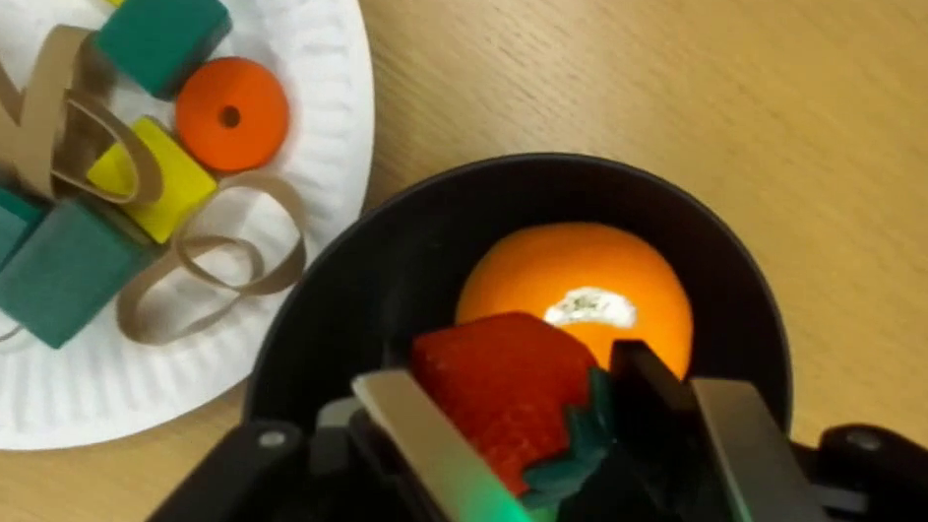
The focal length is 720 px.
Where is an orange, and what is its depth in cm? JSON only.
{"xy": [564, 268], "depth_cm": 21.4}
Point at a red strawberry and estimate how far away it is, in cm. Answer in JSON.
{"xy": [495, 380], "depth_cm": 14.2}
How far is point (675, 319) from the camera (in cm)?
21.5
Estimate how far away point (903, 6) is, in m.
0.27
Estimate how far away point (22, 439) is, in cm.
24.8
